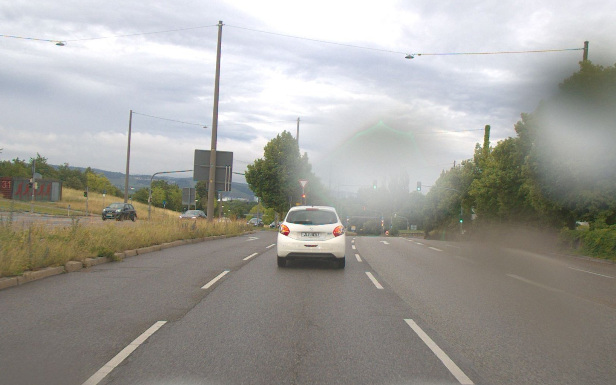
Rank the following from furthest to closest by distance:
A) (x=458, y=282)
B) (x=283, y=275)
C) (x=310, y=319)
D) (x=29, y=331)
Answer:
1. (x=283, y=275)
2. (x=458, y=282)
3. (x=310, y=319)
4. (x=29, y=331)

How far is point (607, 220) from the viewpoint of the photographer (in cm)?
2674

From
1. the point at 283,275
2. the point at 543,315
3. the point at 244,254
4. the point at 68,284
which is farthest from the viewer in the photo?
the point at 244,254

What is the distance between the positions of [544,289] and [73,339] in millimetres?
8222

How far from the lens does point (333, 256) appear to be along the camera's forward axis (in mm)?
13862

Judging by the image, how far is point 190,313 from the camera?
815cm

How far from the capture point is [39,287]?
402 inches

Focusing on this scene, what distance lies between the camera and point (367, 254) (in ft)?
63.9

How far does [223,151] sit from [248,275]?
2484cm

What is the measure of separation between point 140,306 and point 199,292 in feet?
4.99

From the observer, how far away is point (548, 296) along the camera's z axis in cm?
1027

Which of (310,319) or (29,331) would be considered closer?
(29,331)

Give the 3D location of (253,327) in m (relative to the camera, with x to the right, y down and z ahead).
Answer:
(-0.65, 1.54, 7.28)

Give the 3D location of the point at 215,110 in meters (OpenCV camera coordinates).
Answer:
(-5.55, -4.69, 36.46)

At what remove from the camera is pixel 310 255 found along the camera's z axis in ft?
45.1

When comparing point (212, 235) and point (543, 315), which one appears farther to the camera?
point (212, 235)

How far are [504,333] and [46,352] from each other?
5077 mm

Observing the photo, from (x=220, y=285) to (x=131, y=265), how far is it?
4.26 meters

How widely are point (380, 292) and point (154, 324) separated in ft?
14.3

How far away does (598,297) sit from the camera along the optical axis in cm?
1059

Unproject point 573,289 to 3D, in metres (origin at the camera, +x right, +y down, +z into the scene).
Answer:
(5.11, 1.77, 11.69)

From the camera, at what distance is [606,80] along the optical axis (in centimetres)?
3223

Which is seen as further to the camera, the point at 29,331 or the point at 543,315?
the point at 543,315
